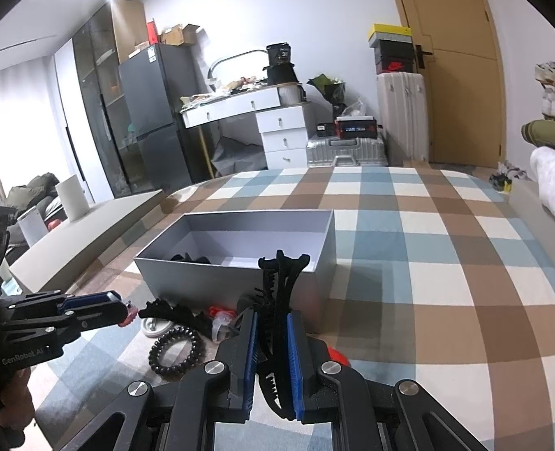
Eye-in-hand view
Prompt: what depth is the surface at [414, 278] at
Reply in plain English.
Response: 22.1 cm from the camera.

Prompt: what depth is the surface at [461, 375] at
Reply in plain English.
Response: 12.2 cm from the camera.

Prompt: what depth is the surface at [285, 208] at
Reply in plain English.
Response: 41.8 cm from the camera.

